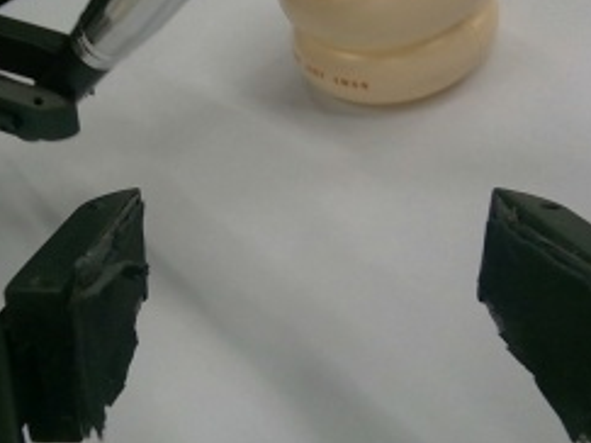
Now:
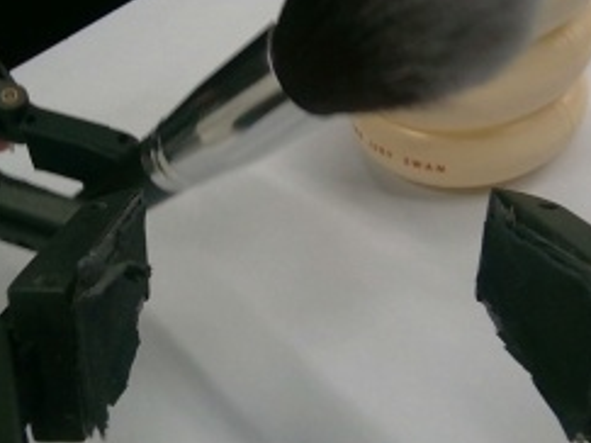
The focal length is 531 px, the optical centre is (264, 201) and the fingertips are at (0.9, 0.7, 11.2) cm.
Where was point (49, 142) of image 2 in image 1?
[5, 40]
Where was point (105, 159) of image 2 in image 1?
[47, 53]
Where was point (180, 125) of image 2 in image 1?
[95, 10]
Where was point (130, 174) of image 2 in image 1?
[67, 61]
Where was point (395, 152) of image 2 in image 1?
[326, 72]
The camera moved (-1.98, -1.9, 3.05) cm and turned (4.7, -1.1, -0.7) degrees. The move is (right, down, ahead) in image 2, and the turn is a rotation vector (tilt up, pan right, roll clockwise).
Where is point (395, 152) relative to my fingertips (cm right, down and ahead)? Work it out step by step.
In image 1: (326, 72)
Lens distortion: small
With the camera's turn undone = (326, 72) rotated by (-4.7, 1.1, 0.7) degrees = (337, 118)
Parallax in x = 337 - 395 = -58 px
Pixels from centre = 337 - 264 = 73 px
Depth = (focal length * move right - pixels from centre * move ahead) / parallax = (531 * (-1.98) - 73 * 3.05) / (-58) = (-1051.38 - 222.65) / (-58) = -1274.03 / (-58) = 22.0 cm
Right of the camera = (x - centre x) * depth / focal length = (395 - 264) * 22.0 / 531 = 5.4 cm
Down from the camera = (y - centre y) * depth / focal length = (152 - 201) * 22.0 / 531 = -2.0 cm
From the fingertips = (right, down, depth) - fingertips = (5.4, -2.0, 22.0) - (0.9, 0.7, 11.2) = (4.5, -2.7, 10.8) cm
Would closing now pinch that exact spot? no
